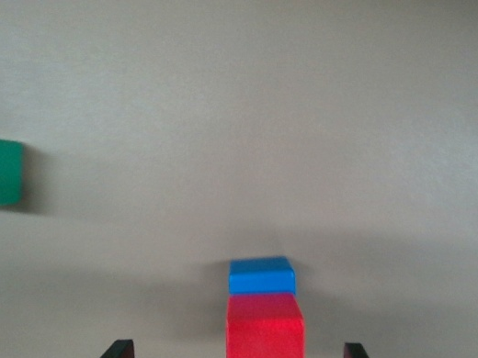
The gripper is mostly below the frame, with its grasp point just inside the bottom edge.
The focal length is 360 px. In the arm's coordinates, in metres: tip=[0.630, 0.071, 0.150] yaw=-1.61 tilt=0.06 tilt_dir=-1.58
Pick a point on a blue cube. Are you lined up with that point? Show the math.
Blue cube: at (265, 274)
Going straight down, the gripper lands at: (241, 287)
Offset right in the picture ≈ 0.017 m
Offset up in the picture ≈ 0.009 m
Picture right, in the arm's axes = (cos(yaw), sin(yaw)) = (cos(-1.61), sin(-1.61)) = (-0.039, -0.999)
Picture up, in the arm's axes = (-sin(yaw), cos(yaw)) = (0.999, -0.039)
Move = offset right × picture right + offset up × picture up = 0.017 × (-0.039, -0.999) + 0.009 × (0.999, -0.039) = (0.008, -0.017) m
Goal = tip + move = (0.630, 0.071) + (0.008, -0.017) = (0.638, 0.054) m
Distance to move = √(0.008² + (-0.017)²) = 0.019 m
Lined up (within 0.02 m)? 0.019 < 0.02, so yes
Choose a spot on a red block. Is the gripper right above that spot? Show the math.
Red block: at (265, 321)
Going straight down, the gripper lands at: (241, 287)
Offset right in the picture ≈ 0.013 m
Offset up in the picture ≈ -0.006 m
Picture right, in the arm's axes = (cos(yaw), sin(yaw)) = (cos(-1.61), sin(-1.61)) = (-0.039, -0.999)
Picture up, in the arm's axes = (-sin(yaw), cos(yaw)) = (0.999, -0.039)
Move = offset right × picture right + offset up × picture up = 0.013 × (-0.039, -0.999) + (-0.006) × (0.999, -0.039) = (-0.007, -0.013) m
Goal = tip + move = (0.630, 0.071) + (-0.007, -0.013) = (0.623, 0.058) m
Distance to move = √((-0.007)² + (-0.013)²) = 0.015 m
Lined up (within 0.02 m)? 0.015 < 0.02, so yes
